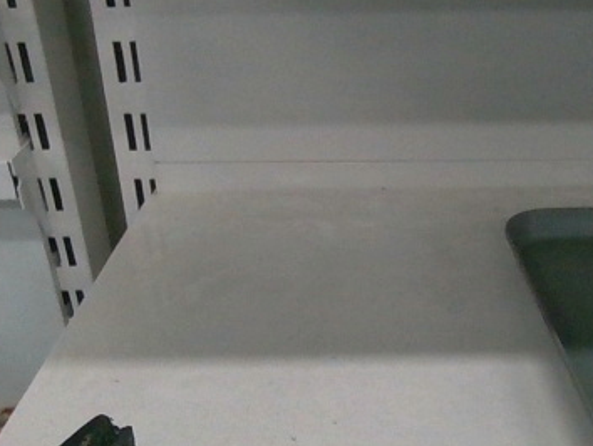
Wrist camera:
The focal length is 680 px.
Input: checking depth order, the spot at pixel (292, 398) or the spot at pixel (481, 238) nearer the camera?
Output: The spot at pixel (292, 398)
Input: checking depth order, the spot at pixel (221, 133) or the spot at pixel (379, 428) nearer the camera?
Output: The spot at pixel (379, 428)
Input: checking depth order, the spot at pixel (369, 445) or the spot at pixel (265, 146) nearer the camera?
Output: The spot at pixel (369, 445)
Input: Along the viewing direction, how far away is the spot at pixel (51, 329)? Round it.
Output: 57 centimeters
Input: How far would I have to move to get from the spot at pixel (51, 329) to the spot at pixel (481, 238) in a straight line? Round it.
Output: 36 centimeters
